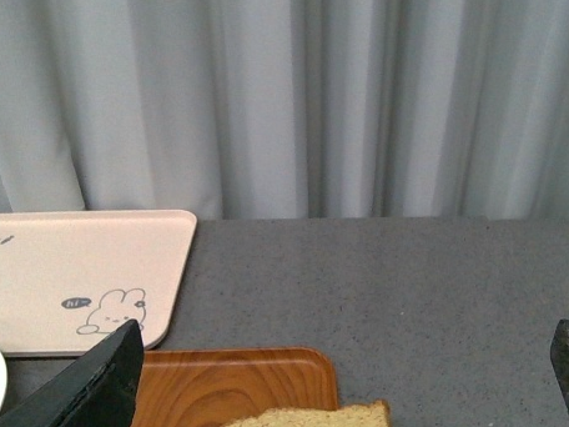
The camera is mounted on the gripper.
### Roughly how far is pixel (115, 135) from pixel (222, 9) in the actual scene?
21.1 centimetres

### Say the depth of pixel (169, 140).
65.1 centimetres

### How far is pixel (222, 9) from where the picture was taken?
58.9 centimetres

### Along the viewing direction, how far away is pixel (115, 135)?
64.9 centimetres

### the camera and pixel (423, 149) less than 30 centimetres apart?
nope

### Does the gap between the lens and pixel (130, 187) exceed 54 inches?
nope

